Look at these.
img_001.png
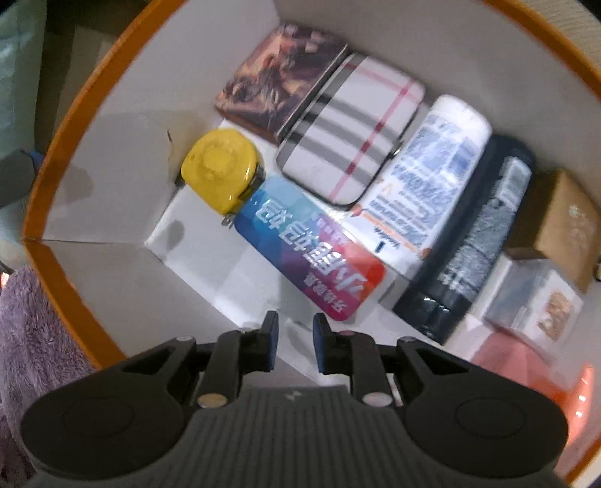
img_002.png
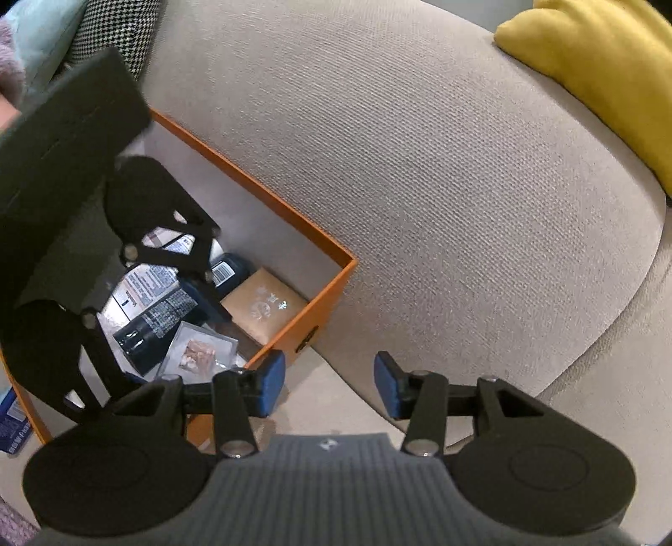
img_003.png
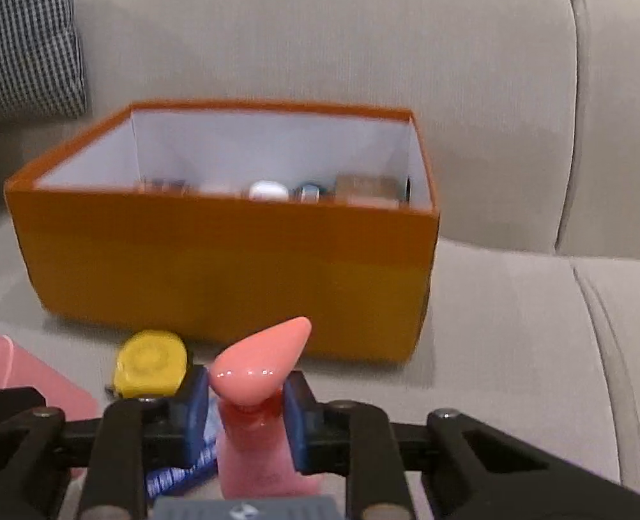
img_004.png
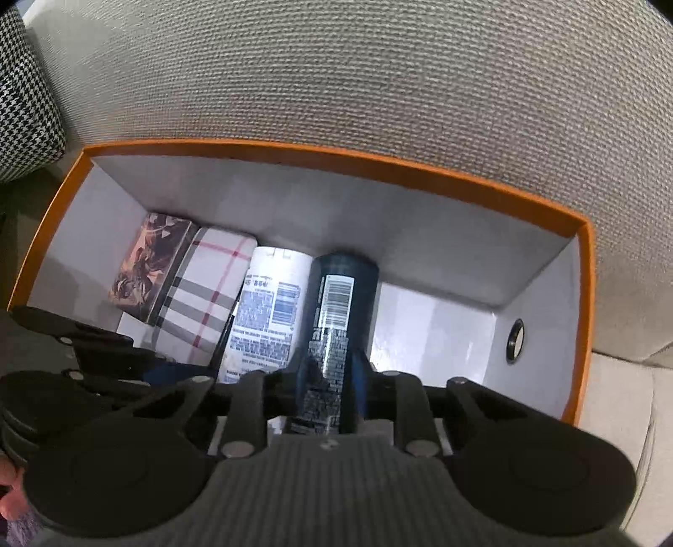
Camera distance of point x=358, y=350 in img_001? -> approx. 80 mm
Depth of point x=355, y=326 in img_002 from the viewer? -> approx. 260 mm
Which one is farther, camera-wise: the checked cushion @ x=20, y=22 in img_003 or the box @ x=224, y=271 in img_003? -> the checked cushion
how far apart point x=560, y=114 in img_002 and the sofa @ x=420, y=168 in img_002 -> approx. 111 mm
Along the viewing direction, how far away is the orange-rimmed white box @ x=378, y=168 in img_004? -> approx. 112 mm
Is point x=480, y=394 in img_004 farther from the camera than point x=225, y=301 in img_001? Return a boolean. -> false
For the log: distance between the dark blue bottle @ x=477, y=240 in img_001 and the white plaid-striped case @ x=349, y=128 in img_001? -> approx. 105 mm
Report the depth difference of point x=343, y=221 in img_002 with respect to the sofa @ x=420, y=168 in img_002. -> approx. 38 mm
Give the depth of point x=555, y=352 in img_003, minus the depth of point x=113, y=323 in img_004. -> 140 mm
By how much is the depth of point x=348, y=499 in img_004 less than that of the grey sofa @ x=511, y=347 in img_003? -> 313 mm
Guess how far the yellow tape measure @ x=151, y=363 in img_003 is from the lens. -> approx. 314 mm
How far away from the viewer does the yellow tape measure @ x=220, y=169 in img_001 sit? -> approx. 177 mm
